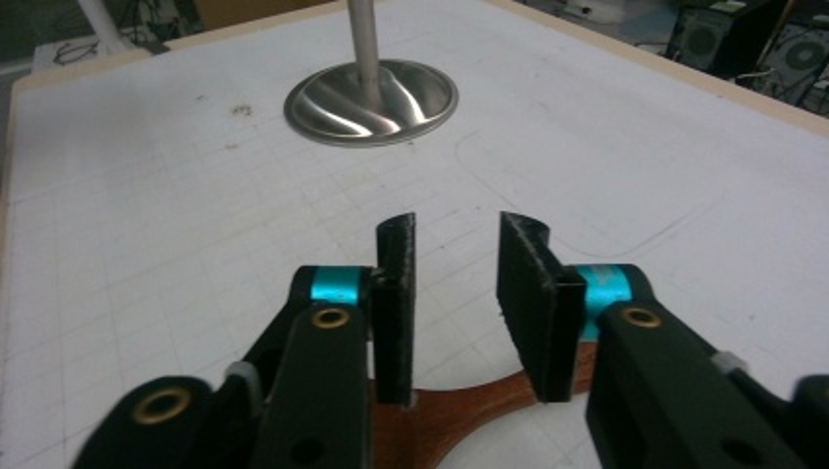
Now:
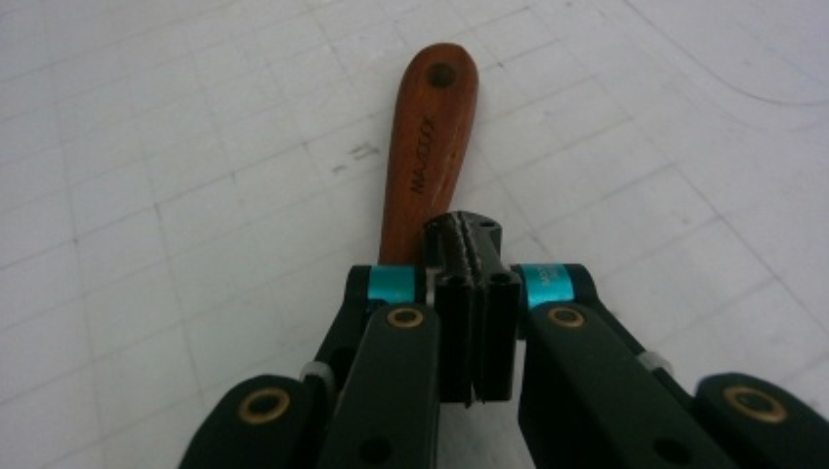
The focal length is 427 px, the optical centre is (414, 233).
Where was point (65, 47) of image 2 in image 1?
[161, 256]
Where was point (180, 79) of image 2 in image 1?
[242, 271]
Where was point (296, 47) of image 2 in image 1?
[315, 246]
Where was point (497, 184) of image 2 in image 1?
[448, 318]
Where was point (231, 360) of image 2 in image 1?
hidden
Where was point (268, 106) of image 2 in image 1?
hidden
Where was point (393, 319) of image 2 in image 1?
on the gripper
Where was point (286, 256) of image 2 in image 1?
hidden
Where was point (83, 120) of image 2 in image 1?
[178, 302]
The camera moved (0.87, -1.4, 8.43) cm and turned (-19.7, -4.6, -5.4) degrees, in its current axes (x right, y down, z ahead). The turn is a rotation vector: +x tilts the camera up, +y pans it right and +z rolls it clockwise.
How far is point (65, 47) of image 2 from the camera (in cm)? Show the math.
In image 1: (161, 256)
Lens distortion: small
With the camera's turn undone = (161, 256) rotated by (19.7, 4.6, 5.4) degrees = (200, 85)
Disparity in x = 200 − 65 = 135 px
Pixels from centre = 200 − 414 = -214 px
Depth = (focal length × move right − pixels from centre × move ahead) / disparity = (427 × 0.87 − (-214) × 8.43) / 135 = (371.49 − (-1804.02)) / 135 = 2175.51 / 135 = 16.1 cm
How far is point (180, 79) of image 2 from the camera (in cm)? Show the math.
In image 1: (242, 271)
Lens distortion: small
With the camera's turn undone = (242, 271) rotated by (19.7, 4.6, 5.4) degrees = (280, 108)
Disparity in x = 280 − 180 = 100 px
Pixels from centre = 280 − 414 = -134 px
Depth = (focal length × move right − pixels from centre × move ahead) / disparity = (427 × 0.87 − (-134) × 8.43) / 100 = (371.49 − (-1129.62)) / 100 = 1501.11 / 100 = 15.0 cm
